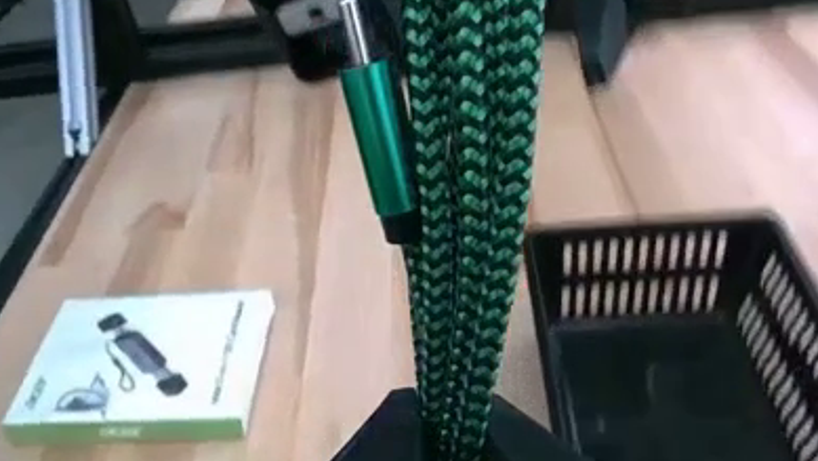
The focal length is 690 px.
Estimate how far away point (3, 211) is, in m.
2.013
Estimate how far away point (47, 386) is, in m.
0.330
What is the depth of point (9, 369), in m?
0.365
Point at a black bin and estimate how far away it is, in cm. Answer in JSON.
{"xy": [713, 396], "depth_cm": 29.9}
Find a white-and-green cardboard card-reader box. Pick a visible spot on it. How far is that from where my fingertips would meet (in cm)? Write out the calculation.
Where the fingertips would meet: pixel (457, 423), depth ~ 10.9 cm
White-and-green cardboard card-reader box: pixel (148, 363), depth ~ 33.3 cm
Ahead = object depth - fingertip depth = 33.3 - 10.9 = 22.4 cm
Right of the fingertips ~ -12.8 cm
Down from the fingertips ~ 0.9 cm
Total distance = sqrt(ahead**2 + right**2 + down**2) = sqrt(22.4**2 + (-12.8)**2 + 0.9**2) = 25.8 cm
